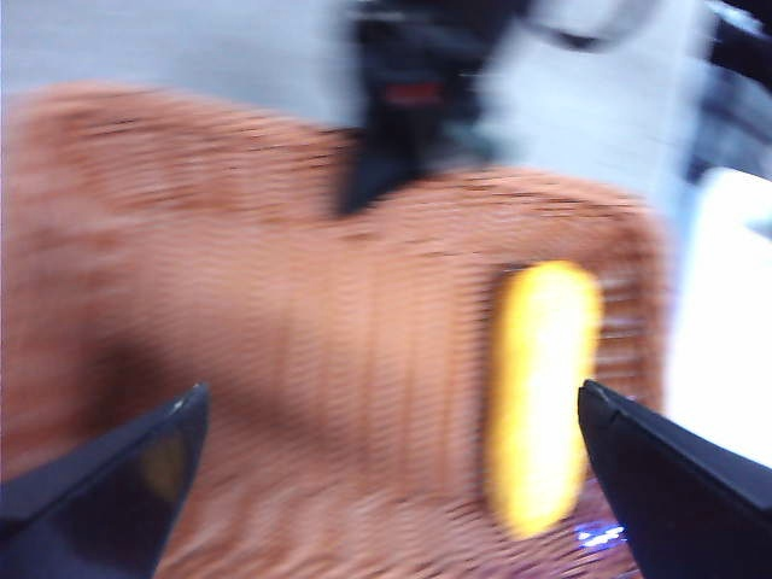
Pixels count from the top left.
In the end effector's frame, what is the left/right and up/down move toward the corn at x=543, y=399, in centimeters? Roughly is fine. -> Right 8 cm / down 9 cm.
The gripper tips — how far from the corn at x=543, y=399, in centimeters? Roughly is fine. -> 18 cm.
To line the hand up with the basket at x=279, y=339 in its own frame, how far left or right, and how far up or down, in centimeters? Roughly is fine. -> Left 6 cm / down 6 cm.
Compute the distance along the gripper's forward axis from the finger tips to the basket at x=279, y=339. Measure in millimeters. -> 153 mm.
